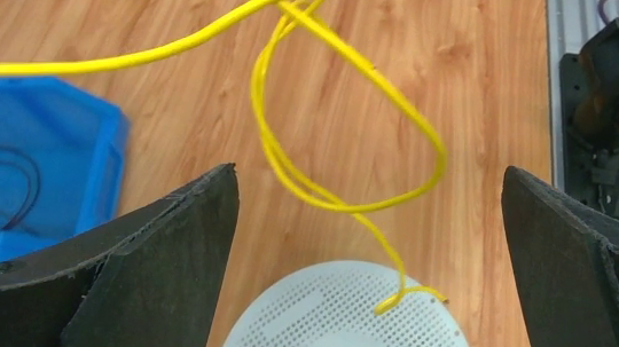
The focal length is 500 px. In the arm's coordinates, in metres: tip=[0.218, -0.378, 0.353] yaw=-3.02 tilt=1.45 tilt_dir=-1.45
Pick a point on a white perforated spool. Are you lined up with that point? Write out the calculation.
White perforated spool: at (308, 325)
Going straight down, the gripper lands at: (375, 328)
Offset right in the picture ≈ -0.051 m
Offset up in the picture ≈ 0.001 m
Picture right, in the arm's axes = (cos(yaw), sin(yaw)) = (cos(-3.02), sin(-3.02)) = (-0.993, -0.121)
Picture up, in the arm's axes = (-sin(yaw), cos(yaw)) = (0.121, -0.993)
Move = offset right * picture right + offset up * picture up = -0.051 * (-0.993, -0.121) + 0.001 * (0.121, -0.993) = (0.051, 0.005) m
Target = tip + move = (0.218, -0.378) + (0.051, 0.005) = (0.269, -0.373) m
Distance to move = sqrt(0.051^2 + 0.005^2) = 0.051 m
Lined up (within 0.02 m)? 0.051 >= 0.02, so no
